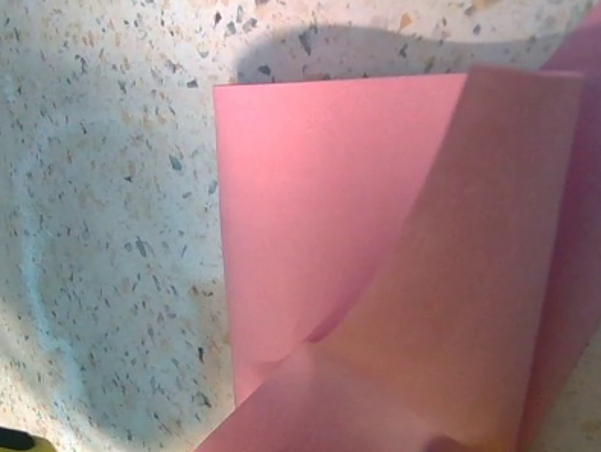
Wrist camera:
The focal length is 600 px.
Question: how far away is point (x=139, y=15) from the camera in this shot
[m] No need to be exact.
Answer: ~0.13 m

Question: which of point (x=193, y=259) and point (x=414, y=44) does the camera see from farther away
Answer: Point (x=193, y=259)

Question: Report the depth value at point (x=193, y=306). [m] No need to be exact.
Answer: ~0.13 m

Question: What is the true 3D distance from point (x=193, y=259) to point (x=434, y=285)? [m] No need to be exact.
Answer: ~0.06 m

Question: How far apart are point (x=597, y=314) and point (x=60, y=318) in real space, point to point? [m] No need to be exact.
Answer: ~0.16 m

